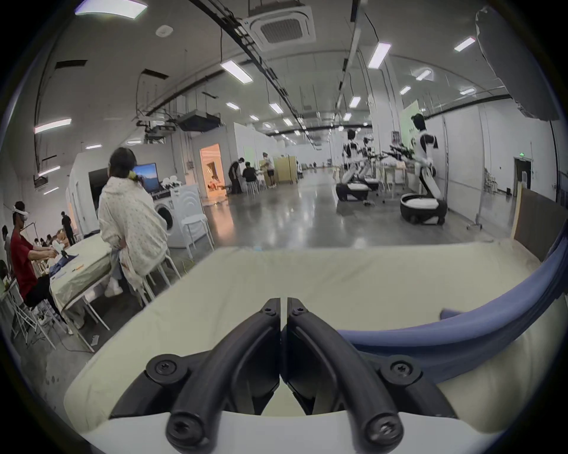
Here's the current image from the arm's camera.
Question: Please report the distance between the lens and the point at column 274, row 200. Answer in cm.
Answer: It's about 447 centimetres away.

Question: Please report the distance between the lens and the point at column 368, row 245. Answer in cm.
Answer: It's about 164 centimetres away.

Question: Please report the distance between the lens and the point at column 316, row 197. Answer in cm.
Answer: It's about 421 centimetres away.

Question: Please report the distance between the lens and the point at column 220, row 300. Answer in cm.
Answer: It's about 50 centimetres away.

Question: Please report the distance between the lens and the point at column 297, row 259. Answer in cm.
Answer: It's about 70 centimetres away.

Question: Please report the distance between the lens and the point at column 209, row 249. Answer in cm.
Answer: It's about 201 centimetres away.

